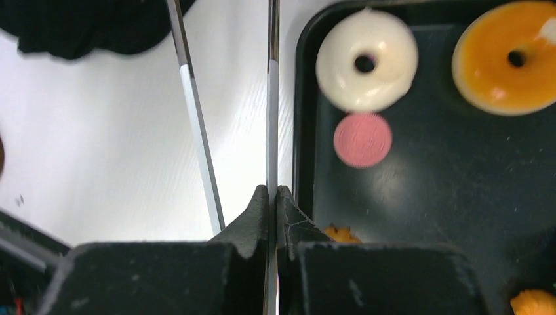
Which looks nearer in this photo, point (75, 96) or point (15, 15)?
point (15, 15)

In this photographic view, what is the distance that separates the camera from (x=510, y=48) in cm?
17.7

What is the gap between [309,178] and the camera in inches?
9.60

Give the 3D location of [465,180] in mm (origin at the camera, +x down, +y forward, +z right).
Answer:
(17, 219, 147)

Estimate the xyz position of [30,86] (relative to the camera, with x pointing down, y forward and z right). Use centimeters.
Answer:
(-7.9, 30.8, -27.0)

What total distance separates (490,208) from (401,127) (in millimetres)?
92

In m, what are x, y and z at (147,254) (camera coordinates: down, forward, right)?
(0.012, 0.034, -0.015)

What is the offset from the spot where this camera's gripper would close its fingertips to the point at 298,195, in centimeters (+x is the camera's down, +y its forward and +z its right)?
(1.4, 8.2, 2.0)

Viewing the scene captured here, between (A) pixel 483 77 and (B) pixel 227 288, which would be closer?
(B) pixel 227 288

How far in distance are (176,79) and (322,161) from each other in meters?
0.15

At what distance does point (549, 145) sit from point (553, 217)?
0.05 meters

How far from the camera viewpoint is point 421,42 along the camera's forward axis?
0.696ft

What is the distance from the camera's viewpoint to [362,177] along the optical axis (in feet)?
0.78

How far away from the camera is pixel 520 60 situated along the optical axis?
18.0 centimetres

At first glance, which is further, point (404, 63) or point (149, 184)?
point (149, 184)

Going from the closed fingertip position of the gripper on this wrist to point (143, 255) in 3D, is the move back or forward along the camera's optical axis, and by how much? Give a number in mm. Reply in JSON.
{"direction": "back", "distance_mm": 116}

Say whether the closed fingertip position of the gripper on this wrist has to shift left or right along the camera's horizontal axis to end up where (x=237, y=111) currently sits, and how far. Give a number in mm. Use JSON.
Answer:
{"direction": "left", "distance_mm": 33}

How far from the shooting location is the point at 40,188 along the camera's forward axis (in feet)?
1.07

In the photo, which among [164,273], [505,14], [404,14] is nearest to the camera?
[164,273]

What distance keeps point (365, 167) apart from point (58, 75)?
0.33 meters

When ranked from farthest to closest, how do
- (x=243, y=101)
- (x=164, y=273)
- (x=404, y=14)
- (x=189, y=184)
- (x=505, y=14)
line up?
(x=189, y=184) > (x=243, y=101) > (x=404, y=14) > (x=505, y=14) > (x=164, y=273)

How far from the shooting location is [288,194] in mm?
126

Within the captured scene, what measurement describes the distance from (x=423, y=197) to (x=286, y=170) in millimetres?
114

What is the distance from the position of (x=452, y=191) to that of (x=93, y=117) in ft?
1.13

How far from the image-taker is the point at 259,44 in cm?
24.3

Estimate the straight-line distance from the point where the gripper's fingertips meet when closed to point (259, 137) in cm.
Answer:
11.1

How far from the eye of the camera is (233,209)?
0.27 m
